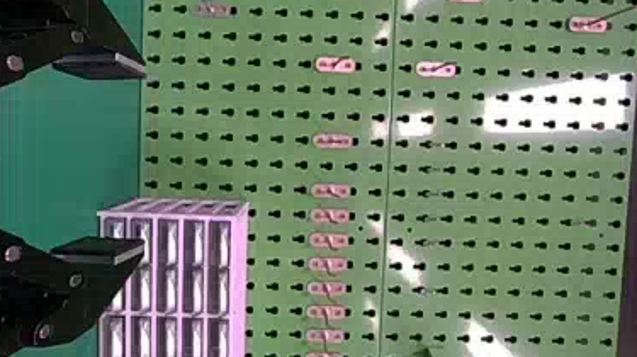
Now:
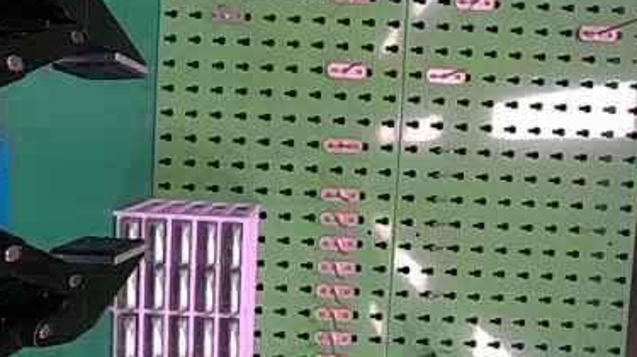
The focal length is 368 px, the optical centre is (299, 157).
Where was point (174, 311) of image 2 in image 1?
[161, 313]
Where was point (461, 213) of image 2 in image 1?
[453, 207]
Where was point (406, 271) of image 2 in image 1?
[399, 266]
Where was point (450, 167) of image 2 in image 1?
[442, 161]
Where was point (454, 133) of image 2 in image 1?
[445, 126]
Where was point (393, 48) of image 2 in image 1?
[382, 41]
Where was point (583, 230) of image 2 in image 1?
[575, 222]
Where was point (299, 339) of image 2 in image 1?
[292, 337]
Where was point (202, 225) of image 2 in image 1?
[189, 224]
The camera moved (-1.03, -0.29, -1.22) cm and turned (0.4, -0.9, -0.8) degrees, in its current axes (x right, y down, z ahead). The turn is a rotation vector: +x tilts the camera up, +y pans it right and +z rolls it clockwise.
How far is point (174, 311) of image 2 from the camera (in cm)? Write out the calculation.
Same point in image 1: (161, 313)
Lens distortion: small
Corrected for the turn = (161, 313) rotated by (-0.4, 0.9, 0.8) degrees = (165, 313)
Disparity in x = 165 - 174 = -9 px, too small to triangulate
Estimated depth ≈ 60.3 cm
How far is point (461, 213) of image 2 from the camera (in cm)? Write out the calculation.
Same point in image 1: (453, 207)
Lens distortion: small
Corrected for the turn = (453, 207) rotated by (-0.4, 0.9, 0.8) degrees = (459, 212)
Disparity in x = 459 - 461 = -2 px, too small to triangulate
Estimated depth ≈ 74.7 cm
